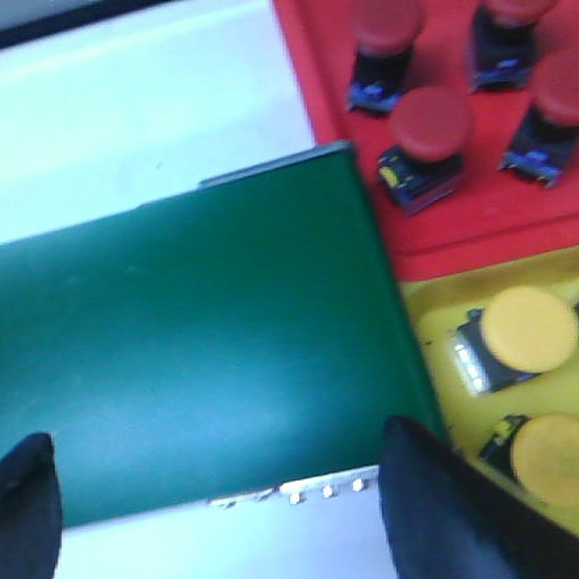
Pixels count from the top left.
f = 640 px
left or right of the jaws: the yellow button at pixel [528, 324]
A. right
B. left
A
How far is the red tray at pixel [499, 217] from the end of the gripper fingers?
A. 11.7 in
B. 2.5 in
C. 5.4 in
A
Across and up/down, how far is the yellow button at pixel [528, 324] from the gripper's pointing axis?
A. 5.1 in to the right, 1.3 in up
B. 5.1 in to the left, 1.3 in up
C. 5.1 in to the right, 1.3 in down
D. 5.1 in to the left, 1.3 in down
C
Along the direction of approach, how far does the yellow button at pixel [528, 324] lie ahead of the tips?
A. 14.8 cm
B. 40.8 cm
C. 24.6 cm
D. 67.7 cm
A
